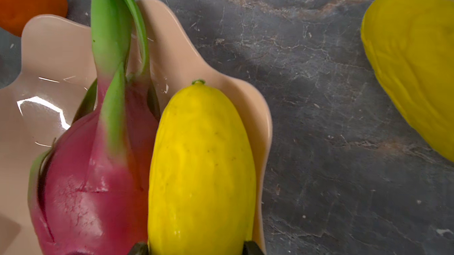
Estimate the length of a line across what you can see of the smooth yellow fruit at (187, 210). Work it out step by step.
Physical size ≈ 4.4 cm
Edge pixels: (148, 209), (254, 212)
Size in the image = √((254 − 148)² + (212 − 209)²) = 106 px
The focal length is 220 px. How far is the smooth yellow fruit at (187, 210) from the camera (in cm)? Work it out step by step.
Depth = focal length × physical size / size in the image = 220 × 4.4 / 106 = 9.1 cm
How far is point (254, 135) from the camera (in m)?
0.119
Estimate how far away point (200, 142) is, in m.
0.091
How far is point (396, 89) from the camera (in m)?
0.144
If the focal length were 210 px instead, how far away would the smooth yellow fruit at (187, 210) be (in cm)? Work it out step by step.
Depth = focal length × physical size / size in the image = 210 × 4.4 / 106 = 8.7 cm
